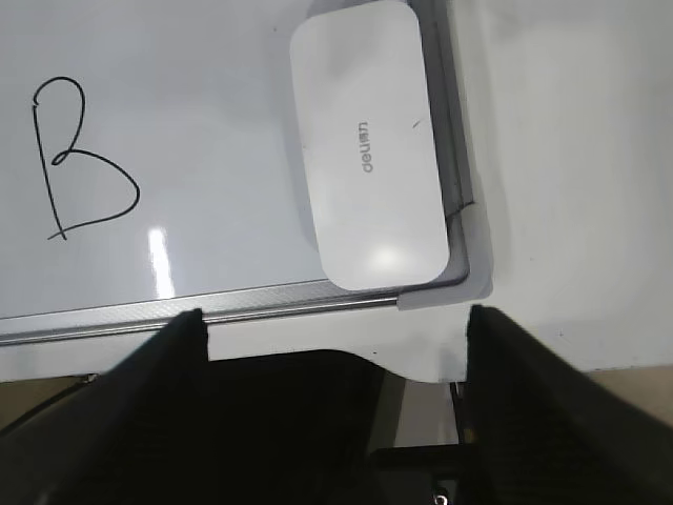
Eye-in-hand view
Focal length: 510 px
1. Looking at this photo, what's the depth of the eraser seen at (368,147)? Reply in plain English.
About 9.2 in from the camera.
2. What's the distance from my viewpoint to the spot at pixel (523,154)? Reply in plain English.
Approximately 10.0 in.
3. Give the depth of the spot at pixel (623,102) relative to the camera. Reply in plain English.
The depth is 9.5 in.
4. The spot at pixel (320,457) nearer to the lens than the spot at pixel (551,276)? Return a boolean.
false
5. Which is the far one, the spot at pixel (373,53) or the spot at pixel (492,363)? Reply in plain English.
Looks like the spot at pixel (373,53).
6. What depth would a depth sensor at the camera report for the spot at pixel (530,377)? Reply in plain English.
I'd say 3.4 in.
7. Estimate, in the real 3D scene, the distance from the eraser seen at (368,147) to the spot at pixel (530,377). Reply in plain English.
I get 6.4 in.
8. How far would I have to move to get from the spot at pixel (492,363) to the spot at pixel (373,53) in a straight line? Reply in plain English.
I get 6.6 in.
